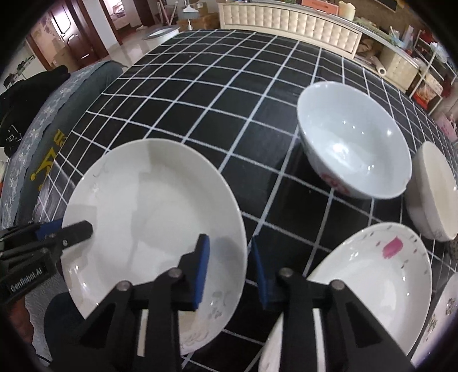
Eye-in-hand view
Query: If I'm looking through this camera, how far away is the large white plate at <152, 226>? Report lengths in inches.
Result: I'd estimate 5.5in.
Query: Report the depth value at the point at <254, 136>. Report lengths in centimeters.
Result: That's 16.8cm.
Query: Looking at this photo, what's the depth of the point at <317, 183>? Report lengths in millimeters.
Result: Estimated at 146mm.
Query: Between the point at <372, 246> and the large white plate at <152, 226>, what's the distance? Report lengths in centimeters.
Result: Around 18.6cm.
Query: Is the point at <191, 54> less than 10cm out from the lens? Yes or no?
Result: no
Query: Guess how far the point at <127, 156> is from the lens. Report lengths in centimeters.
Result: That's 14.1cm.
